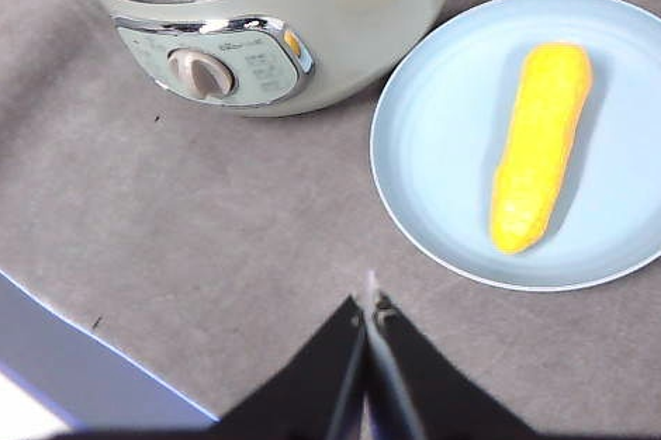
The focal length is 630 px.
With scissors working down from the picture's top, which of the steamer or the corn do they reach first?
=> the steamer
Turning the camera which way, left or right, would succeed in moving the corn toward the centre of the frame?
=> right
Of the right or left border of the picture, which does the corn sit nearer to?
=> right
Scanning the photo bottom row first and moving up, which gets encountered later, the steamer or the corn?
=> the steamer
